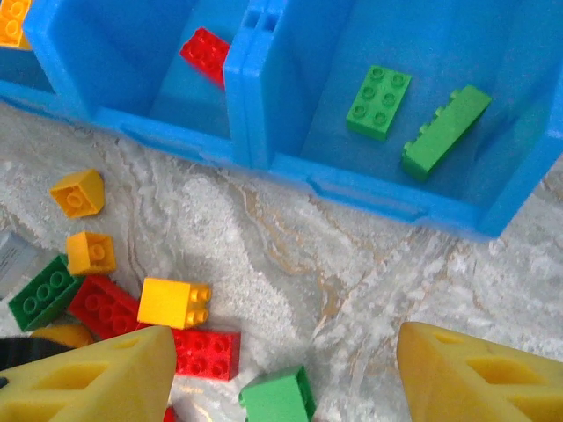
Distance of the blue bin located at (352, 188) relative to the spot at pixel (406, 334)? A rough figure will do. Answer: 0.13 m.
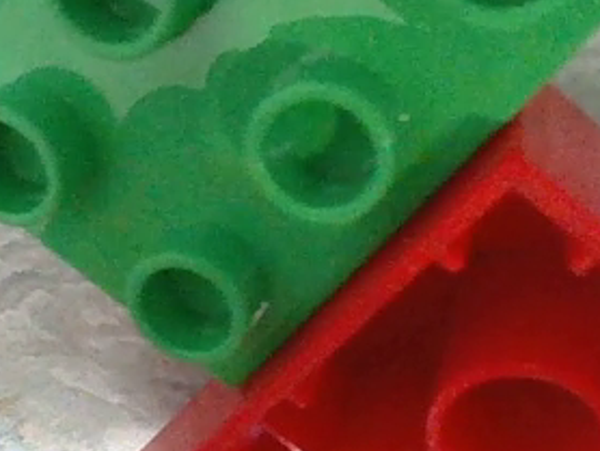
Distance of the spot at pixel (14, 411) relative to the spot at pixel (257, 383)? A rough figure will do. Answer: 0.05 m.
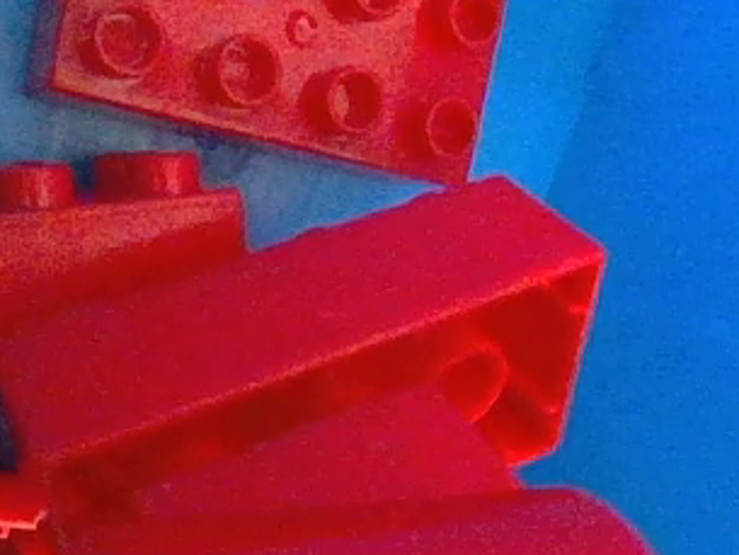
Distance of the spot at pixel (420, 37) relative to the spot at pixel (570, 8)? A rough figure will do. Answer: 0.05 m.
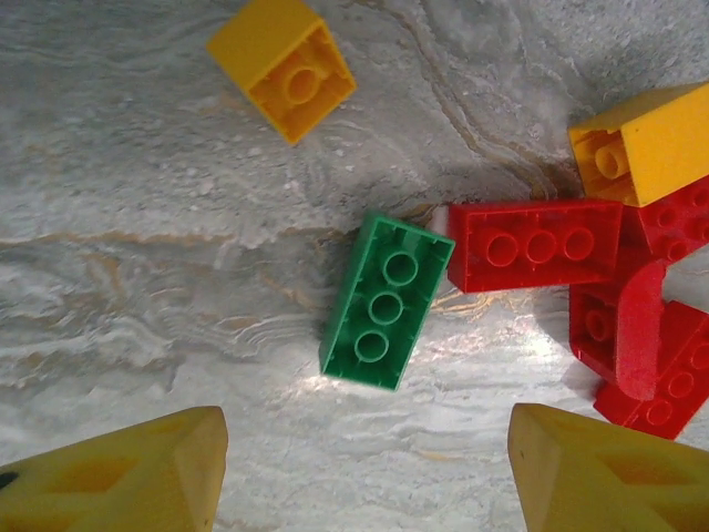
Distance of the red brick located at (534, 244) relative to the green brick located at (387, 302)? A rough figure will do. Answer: 0.06 m.
